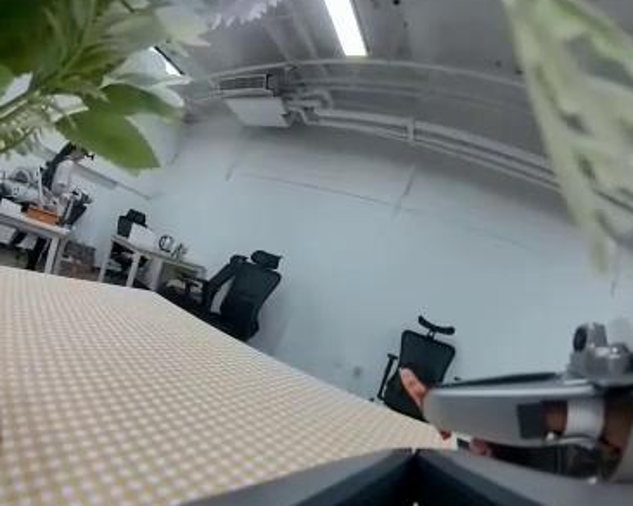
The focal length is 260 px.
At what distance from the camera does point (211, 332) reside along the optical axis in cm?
79.5

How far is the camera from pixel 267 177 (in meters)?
3.72

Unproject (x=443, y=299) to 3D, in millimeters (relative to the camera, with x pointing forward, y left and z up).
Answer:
(2253, -1194, -418)

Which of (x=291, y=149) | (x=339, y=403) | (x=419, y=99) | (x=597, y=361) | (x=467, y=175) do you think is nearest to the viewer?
(x=597, y=361)

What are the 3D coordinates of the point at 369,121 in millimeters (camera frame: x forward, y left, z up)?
(2714, -481, 1405)

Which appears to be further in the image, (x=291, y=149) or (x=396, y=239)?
(x=291, y=149)

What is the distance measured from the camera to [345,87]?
9.641ft

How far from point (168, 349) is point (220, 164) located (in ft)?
13.72

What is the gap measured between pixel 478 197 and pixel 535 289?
1151 mm

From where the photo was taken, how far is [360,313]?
8.388 feet

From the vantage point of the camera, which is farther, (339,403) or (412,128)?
(412,128)

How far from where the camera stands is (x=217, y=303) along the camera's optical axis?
3.31 meters

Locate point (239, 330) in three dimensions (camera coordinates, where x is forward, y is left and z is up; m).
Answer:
(2.288, 0.693, -0.648)

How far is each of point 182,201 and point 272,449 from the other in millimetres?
4717

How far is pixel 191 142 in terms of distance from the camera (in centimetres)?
487.3

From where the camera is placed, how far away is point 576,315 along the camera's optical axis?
5.350 ft

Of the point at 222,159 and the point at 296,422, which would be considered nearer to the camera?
the point at 296,422

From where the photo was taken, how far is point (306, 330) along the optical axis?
2745mm

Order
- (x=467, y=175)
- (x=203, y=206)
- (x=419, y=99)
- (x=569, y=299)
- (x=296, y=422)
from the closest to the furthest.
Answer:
(x=296, y=422)
(x=569, y=299)
(x=467, y=175)
(x=419, y=99)
(x=203, y=206)

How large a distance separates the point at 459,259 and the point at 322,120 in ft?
7.22

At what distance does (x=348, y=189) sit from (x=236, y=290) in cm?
165.6

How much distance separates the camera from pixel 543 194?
7.091 ft
